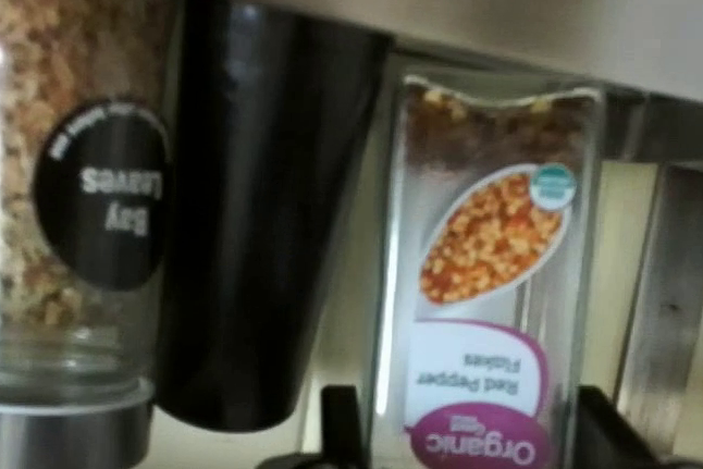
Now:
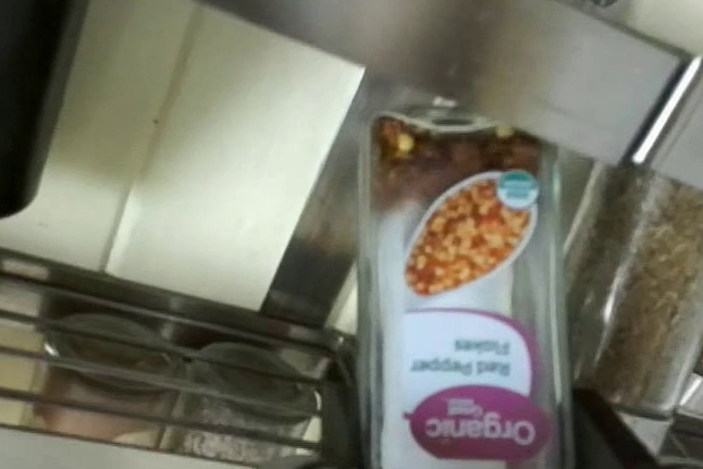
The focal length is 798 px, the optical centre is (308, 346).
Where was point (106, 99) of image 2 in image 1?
hidden
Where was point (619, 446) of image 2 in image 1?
on the gripper
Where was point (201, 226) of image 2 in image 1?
hidden
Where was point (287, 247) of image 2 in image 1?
hidden
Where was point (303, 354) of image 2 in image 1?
out of view
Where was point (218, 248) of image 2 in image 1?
hidden
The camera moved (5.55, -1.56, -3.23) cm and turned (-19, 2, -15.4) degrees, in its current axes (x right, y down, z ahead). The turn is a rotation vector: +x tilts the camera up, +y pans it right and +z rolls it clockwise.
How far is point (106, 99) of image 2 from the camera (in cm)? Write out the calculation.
Match in image 1: hidden, so can't triangulate
Estimated depth: about 22.5 cm
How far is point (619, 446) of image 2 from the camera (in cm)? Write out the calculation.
Match in image 1: it moves with the camera, so can't triangulate
Estimated depth: about 13.7 cm
